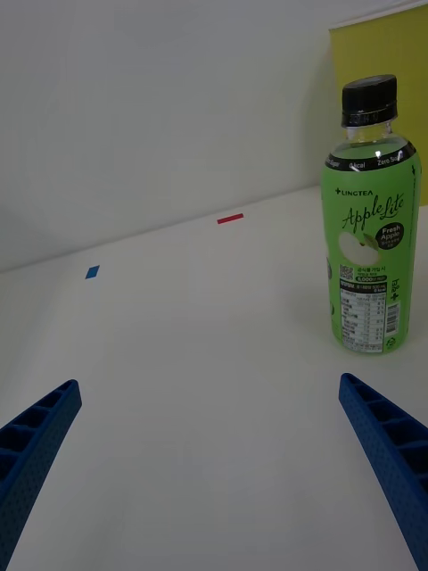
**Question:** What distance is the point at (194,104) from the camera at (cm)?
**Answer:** 54.8cm.

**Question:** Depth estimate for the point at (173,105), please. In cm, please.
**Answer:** 54.7cm.

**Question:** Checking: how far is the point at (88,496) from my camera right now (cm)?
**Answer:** 26.2cm.

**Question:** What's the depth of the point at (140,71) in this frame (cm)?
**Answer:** 51.9cm.

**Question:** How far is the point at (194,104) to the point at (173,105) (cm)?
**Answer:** 3.4cm.

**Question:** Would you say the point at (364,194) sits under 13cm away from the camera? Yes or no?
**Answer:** No.

